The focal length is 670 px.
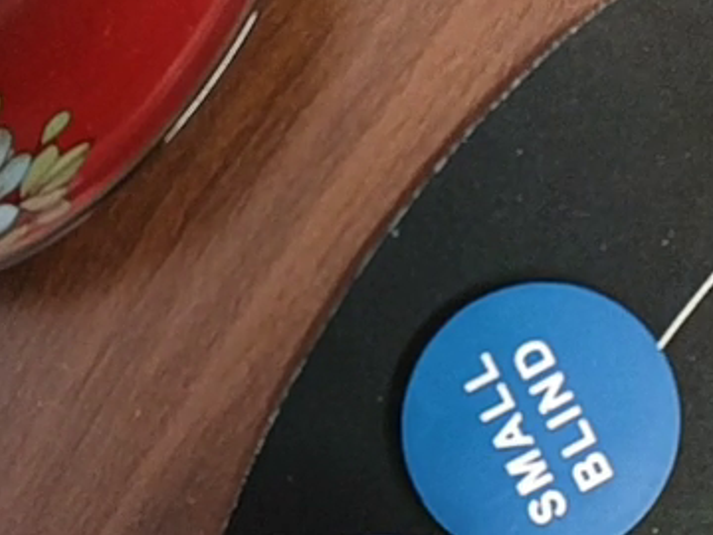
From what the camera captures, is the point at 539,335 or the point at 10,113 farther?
the point at 10,113

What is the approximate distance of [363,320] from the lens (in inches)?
4.71

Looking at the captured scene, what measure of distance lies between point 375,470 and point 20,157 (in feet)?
0.326

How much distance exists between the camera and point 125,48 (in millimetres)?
132

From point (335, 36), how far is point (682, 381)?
0.313 ft

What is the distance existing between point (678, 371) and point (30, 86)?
0.486ft

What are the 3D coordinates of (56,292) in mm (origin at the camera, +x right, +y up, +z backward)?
(-65, -5, -135)

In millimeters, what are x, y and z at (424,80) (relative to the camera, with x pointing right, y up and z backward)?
(13, 37, -128)

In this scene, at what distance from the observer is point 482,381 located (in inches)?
4.36

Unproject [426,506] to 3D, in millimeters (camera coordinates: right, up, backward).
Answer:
(12, -41, -109)

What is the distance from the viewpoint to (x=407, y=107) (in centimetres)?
12.8

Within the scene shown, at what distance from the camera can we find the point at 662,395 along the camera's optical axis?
0.346ft

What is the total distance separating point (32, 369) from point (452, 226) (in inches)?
3.70

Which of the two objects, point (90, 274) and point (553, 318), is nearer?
point (553, 318)

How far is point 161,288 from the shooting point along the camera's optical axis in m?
0.131

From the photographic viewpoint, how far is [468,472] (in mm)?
109

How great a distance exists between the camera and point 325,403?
0.388 feet

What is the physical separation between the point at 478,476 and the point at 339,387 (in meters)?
0.029

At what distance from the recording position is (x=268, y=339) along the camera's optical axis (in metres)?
0.125

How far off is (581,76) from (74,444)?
0.416 ft
